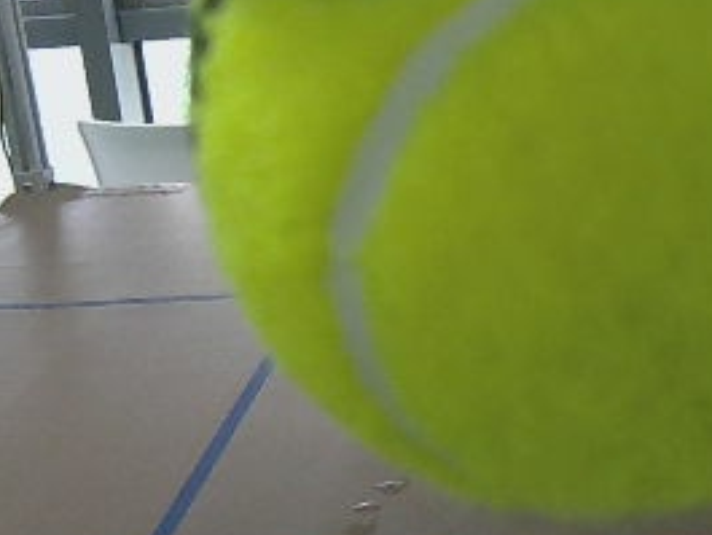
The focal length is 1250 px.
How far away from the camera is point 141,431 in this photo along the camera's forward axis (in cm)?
76.0

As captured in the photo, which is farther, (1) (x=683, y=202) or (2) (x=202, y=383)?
(2) (x=202, y=383)

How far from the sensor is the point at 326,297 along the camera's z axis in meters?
0.092

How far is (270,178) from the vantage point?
0.093 m

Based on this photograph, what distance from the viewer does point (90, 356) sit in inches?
35.26

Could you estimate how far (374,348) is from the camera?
0.092 m

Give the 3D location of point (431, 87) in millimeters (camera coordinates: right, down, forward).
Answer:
(5, -12, 85)

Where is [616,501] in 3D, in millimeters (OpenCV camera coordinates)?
(20, 18, 95)

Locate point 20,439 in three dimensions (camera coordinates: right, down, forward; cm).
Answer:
(-19.9, 10.3, 77.1)

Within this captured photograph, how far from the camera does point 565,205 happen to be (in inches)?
3.24

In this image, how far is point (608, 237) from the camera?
0.082m

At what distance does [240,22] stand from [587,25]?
0.026 metres

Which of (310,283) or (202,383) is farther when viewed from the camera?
(202,383)

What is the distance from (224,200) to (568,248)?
0.028m

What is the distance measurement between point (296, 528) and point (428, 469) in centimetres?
54.1

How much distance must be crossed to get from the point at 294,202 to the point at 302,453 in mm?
625

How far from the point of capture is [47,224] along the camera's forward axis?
4.153 feet

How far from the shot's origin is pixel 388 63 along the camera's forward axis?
0.086 meters
